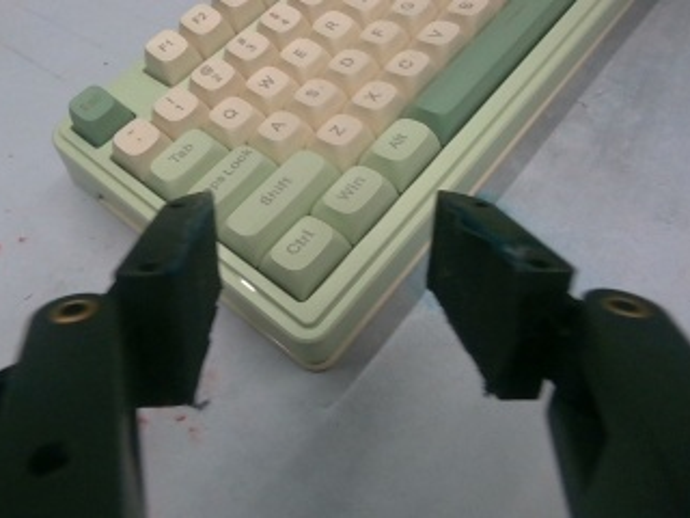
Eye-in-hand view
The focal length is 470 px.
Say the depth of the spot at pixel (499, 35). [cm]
~17.1 centimeters

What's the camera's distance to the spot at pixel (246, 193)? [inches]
~5.8 inches

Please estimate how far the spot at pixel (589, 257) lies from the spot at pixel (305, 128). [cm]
~10.0 centimeters

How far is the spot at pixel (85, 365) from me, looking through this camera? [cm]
~6.1 centimeters

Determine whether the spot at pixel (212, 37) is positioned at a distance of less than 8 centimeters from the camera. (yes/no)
No

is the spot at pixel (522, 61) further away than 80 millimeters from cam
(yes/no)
Yes

